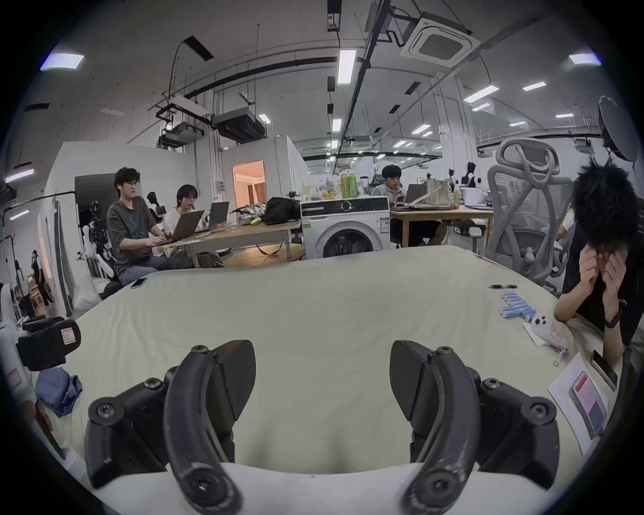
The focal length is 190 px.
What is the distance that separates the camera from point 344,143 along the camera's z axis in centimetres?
692.7

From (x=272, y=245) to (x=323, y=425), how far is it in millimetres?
1705

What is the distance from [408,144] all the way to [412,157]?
24.80 inches

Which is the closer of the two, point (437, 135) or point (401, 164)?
point (437, 135)

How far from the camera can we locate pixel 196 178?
4.781 metres

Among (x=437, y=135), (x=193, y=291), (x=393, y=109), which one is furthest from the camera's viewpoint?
(x=393, y=109)

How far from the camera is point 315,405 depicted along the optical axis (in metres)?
0.233

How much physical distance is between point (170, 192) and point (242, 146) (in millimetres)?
2731

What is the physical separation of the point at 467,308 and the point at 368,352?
0.304 meters

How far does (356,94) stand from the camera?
12.206 ft

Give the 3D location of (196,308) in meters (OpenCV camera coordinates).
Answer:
(-0.420, 0.169, 0.535)

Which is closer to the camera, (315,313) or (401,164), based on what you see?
(315,313)

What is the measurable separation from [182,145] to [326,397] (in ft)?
22.967

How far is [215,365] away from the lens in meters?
0.056

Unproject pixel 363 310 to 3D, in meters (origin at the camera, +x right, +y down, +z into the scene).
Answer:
(0.107, 0.138, 0.473)

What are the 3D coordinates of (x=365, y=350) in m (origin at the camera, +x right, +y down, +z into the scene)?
(0.086, 0.181, 0.340)

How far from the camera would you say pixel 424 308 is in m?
0.440

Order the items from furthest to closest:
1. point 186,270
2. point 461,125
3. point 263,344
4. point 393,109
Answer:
point 393,109 → point 461,125 → point 186,270 → point 263,344

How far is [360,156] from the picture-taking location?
698.4cm

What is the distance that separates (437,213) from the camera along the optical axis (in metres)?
1.122

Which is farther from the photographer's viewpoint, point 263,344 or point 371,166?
point 371,166

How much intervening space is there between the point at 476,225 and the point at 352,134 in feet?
20.341

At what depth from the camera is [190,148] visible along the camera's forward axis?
4419 millimetres
